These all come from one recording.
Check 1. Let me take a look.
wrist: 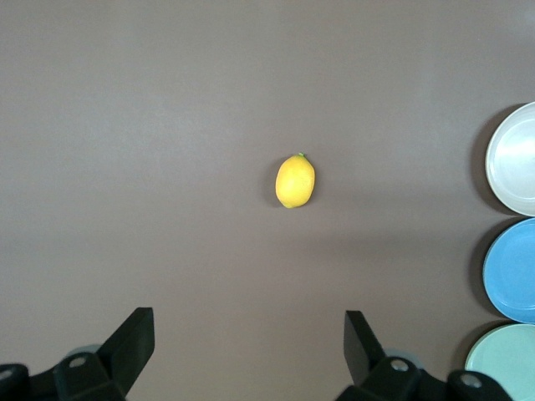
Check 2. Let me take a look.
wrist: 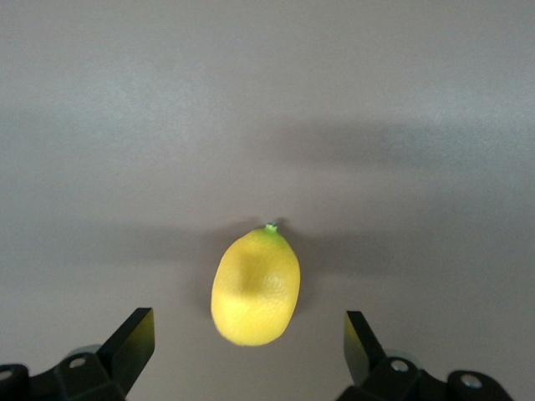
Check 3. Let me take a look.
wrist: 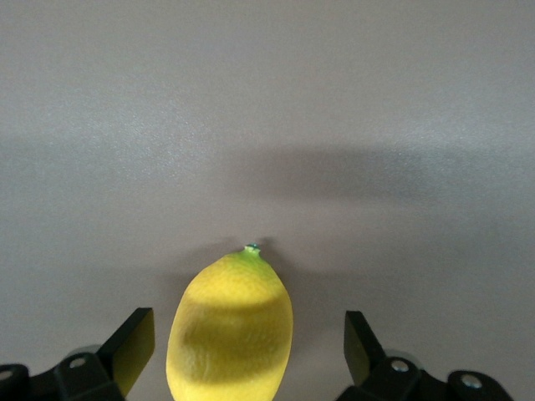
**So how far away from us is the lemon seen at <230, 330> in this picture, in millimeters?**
143 millimetres

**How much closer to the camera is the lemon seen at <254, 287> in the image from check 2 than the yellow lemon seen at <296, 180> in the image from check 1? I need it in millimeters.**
303 millimetres

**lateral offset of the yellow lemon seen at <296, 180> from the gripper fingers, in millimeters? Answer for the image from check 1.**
right: 51 millimetres

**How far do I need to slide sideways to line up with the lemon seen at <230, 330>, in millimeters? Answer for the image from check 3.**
left: 7 millimetres

